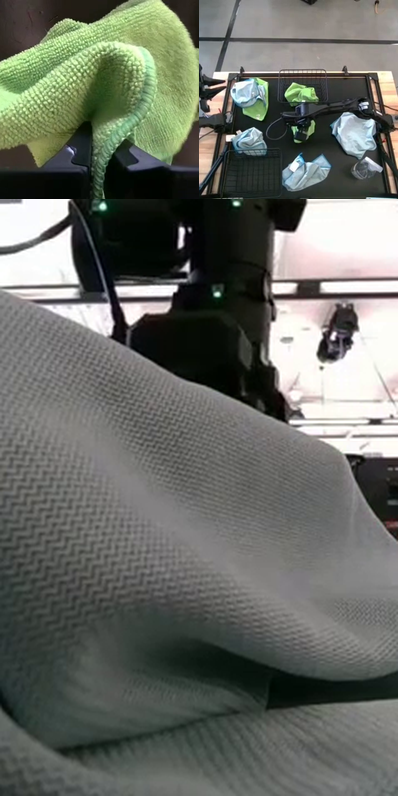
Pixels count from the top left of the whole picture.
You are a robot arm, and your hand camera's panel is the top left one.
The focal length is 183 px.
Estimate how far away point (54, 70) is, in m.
0.10
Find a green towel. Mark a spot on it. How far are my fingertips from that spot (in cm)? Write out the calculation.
Where the fingertips would meet: at (96, 131), depth ≈ 10.9 cm
Green towel: at (125, 84), depth ≈ 8.8 cm
Forward = object depth − fingertip depth = 8.8 − 10.9 = -2.1 cm
Right of the fingertips ≈ 1.2 cm
Down from the fingertips ≈ -2.6 cm
Straight-line distance = √(forward² + right² + down²) = √((-2.1)² + 1.2² + (-2.6)²) = 3.6 cm
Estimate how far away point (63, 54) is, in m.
0.11
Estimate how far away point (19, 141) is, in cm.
10.0
